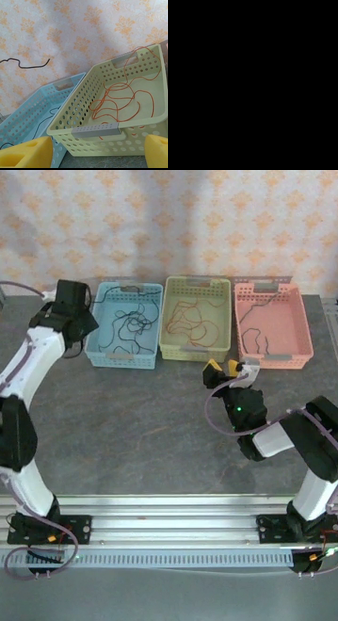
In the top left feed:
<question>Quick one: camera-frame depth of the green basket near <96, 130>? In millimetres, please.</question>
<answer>212 millimetres</answer>
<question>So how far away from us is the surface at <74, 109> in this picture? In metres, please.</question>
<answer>0.354 metres</answer>
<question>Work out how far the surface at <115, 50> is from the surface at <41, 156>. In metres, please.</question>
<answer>0.419 metres</answer>
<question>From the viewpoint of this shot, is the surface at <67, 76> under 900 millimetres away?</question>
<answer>Yes</answer>
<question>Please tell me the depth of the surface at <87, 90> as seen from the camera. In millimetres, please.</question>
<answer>419 millimetres</answer>
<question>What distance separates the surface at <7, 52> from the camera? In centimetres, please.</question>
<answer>58.4 centimetres</answer>
